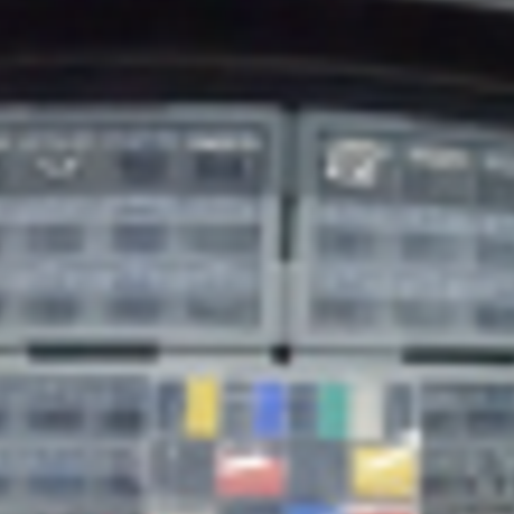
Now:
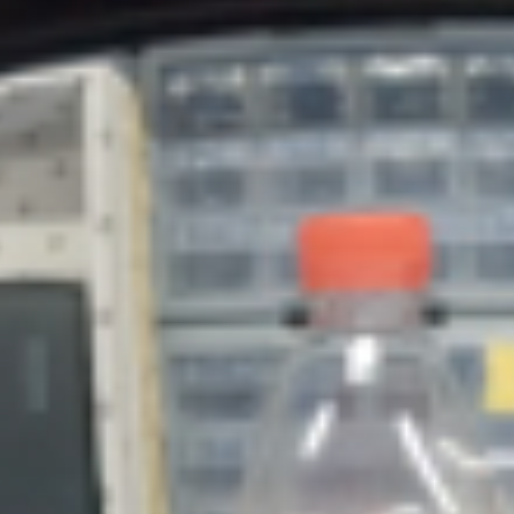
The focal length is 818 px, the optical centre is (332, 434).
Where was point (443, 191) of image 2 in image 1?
[163, 248]
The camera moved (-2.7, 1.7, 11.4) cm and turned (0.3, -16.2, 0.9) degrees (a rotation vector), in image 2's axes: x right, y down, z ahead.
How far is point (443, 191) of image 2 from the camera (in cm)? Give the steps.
Same point in image 1: (163, 248)
Lens distortion: too large to triangulate
Depth by eye ≈ 48.9 cm
